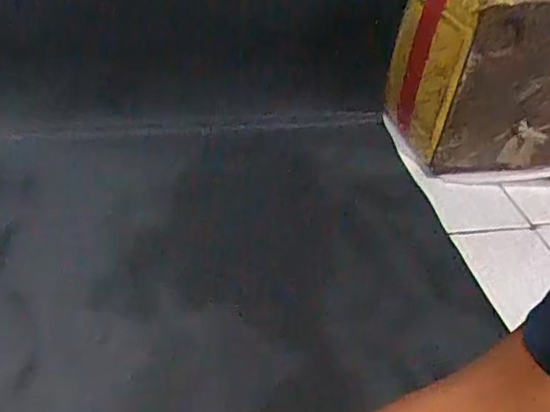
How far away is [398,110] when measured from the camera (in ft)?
2.721

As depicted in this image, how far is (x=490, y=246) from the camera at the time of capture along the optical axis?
2.311 ft

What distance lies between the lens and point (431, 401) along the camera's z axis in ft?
1.000

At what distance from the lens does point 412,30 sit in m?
0.774

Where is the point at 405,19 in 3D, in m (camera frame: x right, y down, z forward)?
(0.169, -0.242, 0.762)

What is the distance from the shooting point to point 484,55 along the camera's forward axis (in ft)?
2.253

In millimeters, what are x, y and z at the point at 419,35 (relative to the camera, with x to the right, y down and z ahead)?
(193, -226, 780)

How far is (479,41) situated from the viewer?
673mm

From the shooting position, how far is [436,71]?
2.436 feet

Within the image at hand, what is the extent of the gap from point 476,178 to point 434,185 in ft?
0.212

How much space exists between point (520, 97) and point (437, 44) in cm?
12.7

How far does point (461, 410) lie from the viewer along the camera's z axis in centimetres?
29.2

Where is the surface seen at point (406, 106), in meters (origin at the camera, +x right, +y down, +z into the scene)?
(0.186, -0.140, 0.822)

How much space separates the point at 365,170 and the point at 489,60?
191 millimetres

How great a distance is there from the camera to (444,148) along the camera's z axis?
0.755 meters
